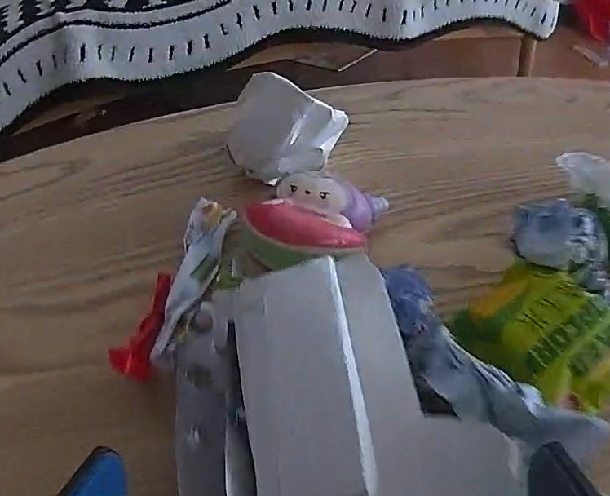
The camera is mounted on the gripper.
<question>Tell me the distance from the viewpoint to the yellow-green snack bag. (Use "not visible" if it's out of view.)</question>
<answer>172 mm</answer>
